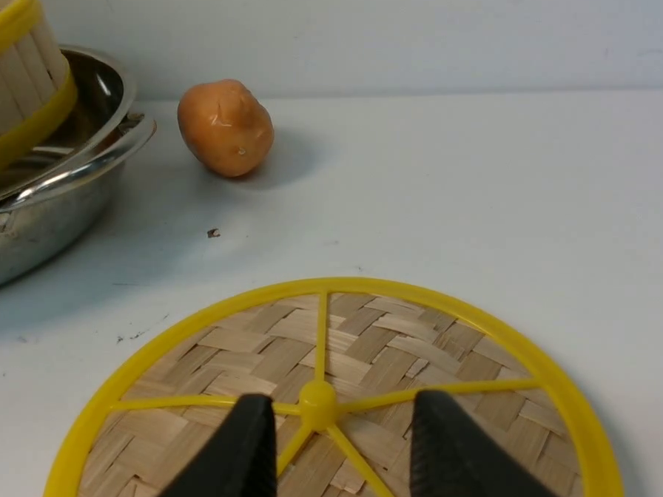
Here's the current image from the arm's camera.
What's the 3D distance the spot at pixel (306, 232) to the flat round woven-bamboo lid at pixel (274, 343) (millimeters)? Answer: Approximately 106 mm.
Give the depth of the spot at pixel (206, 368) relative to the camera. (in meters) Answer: Approximately 0.317 m.
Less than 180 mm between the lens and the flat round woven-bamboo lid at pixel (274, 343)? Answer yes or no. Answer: no
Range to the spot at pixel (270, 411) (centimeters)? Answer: Its depth is about 11.0 cm.
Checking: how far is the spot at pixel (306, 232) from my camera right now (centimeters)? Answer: It's 41.5 cm away.
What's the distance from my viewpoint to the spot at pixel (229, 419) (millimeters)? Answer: It's roughly 101 mm from the lens.
